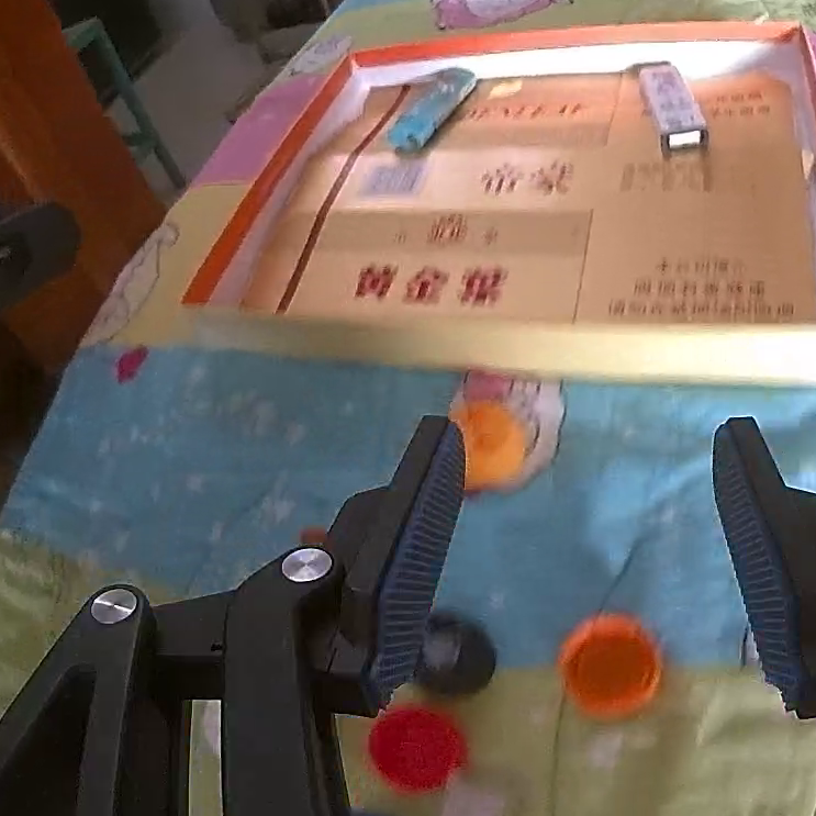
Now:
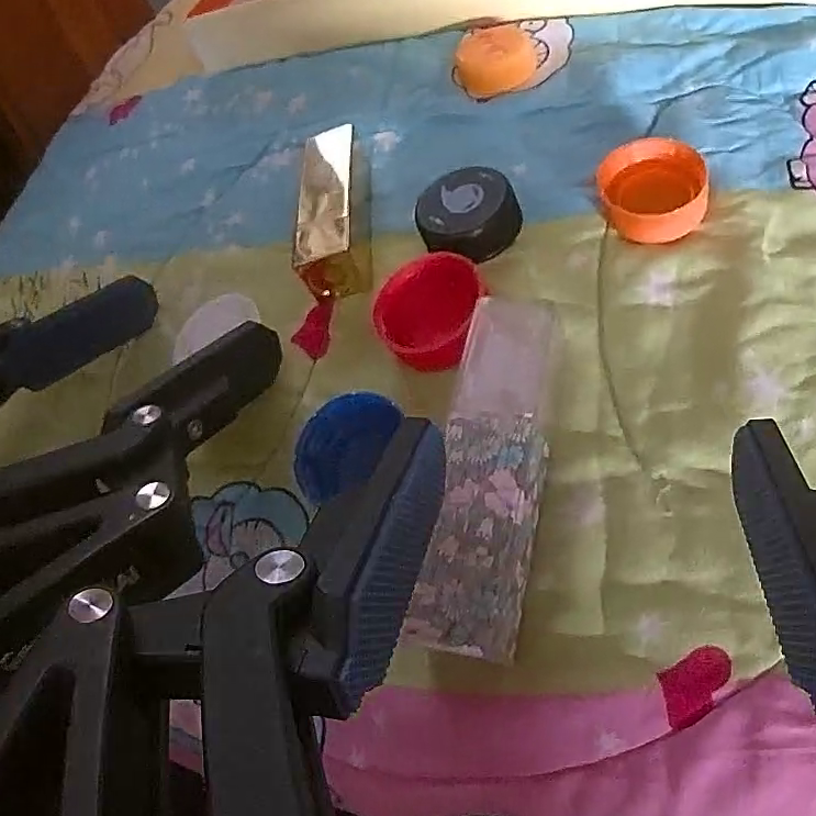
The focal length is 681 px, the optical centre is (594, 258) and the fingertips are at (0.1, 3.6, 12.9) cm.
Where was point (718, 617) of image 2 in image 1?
out of view
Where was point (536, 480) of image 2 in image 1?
out of view
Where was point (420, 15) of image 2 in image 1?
[413, 356]
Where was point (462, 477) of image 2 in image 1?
out of view
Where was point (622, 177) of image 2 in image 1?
[582, 656]
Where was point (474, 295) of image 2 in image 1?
[451, 743]
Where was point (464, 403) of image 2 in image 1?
out of view
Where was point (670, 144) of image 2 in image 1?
[631, 623]
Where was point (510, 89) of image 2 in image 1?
[496, 486]
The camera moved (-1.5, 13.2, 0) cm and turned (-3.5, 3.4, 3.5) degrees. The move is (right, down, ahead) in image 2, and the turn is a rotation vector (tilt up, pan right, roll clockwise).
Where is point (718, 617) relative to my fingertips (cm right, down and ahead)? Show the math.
In image 1: out of view, so can't triangulate
Estimated depth ≈ 12.0 cm
Right of the camera ≈ 2.5 cm
Down from the camera ≈ 7.1 cm
Offset = (right, down, depth) - fingertips = (2.5, 7.1, 12.0) - (0.1, 3.6, 12.9) = (2.4, 3.5, -0.9) cm
Is that point where the fingertips would close? no
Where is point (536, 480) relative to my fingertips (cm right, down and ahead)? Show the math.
In image 1: out of view, so can't triangulate
Estimated depth ≈ 13.9 cm
Right of the camera ≈ -1.2 cm
Down from the camera ≈ 4.7 cm
Offset = (right, down, depth) - fingertips = (-1.2, 4.7, 13.9) - (0.1, 3.6, 12.9) = (-1.3, 1.1, 1.0) cm
Is that point where the fingertips would close? maybe
